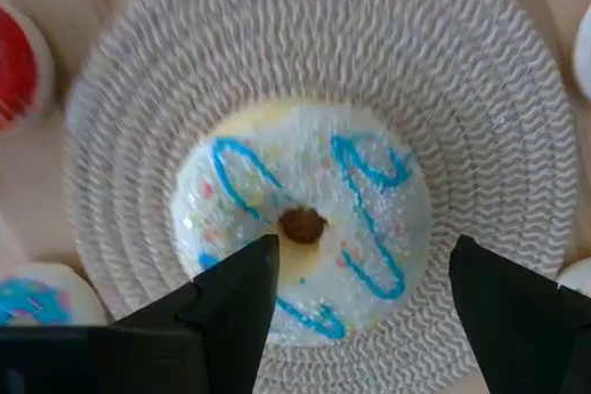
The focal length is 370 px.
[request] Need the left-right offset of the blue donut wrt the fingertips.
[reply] left 13.5 cm
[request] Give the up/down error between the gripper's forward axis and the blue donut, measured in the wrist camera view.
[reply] down 3.3 cm
